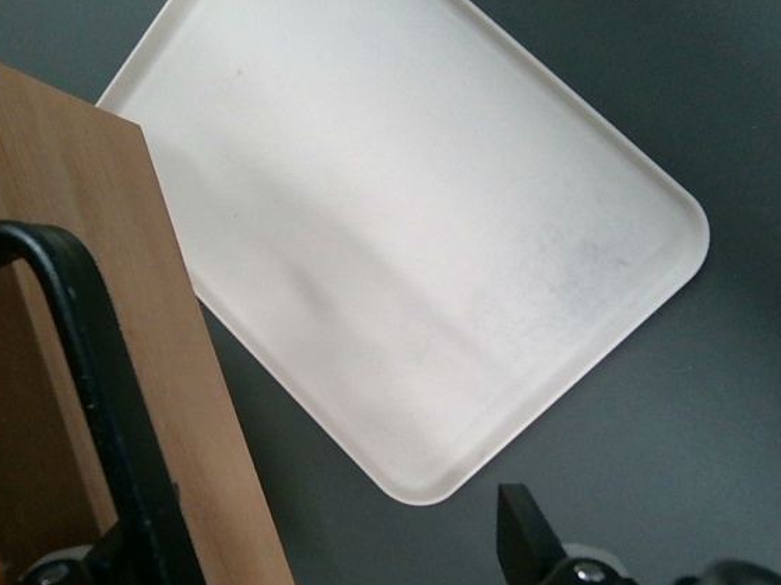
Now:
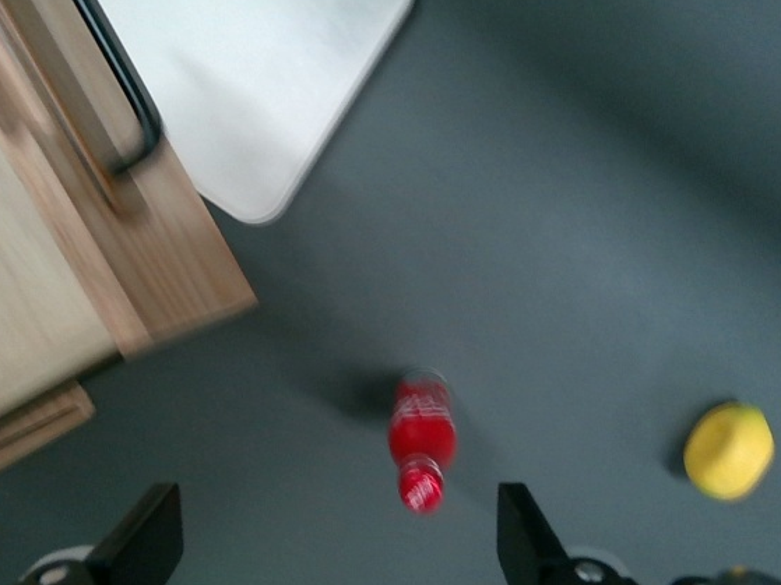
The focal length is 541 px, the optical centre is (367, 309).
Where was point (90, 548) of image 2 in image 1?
on the gripper
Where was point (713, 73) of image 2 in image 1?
out of view
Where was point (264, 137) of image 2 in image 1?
[446, 392]
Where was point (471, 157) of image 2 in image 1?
[742, 489]
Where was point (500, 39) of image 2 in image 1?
out of view
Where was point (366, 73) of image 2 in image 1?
[609, 345]
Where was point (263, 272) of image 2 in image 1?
[406, 556]
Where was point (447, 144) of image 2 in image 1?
[709, 464]
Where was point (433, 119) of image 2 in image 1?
[695, 426]
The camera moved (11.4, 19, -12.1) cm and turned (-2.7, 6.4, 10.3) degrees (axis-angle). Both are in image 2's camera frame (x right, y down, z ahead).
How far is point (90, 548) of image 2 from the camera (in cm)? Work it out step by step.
Match in image 1: it moves with the camera, so can't triangulate
Depth by eye ≈ 59.3 cm
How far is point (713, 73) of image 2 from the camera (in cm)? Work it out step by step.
Match in image 1: out of view, so can't triangulate
Depth by eye ≈ 44.3 cm
